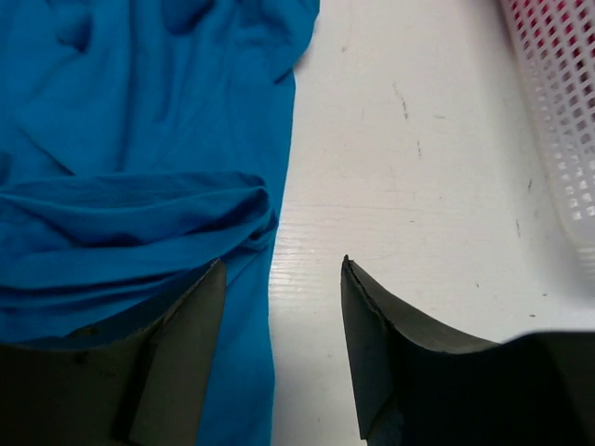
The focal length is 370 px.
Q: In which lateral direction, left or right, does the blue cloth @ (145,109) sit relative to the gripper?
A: left
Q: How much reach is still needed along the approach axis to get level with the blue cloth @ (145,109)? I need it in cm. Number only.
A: 10.9
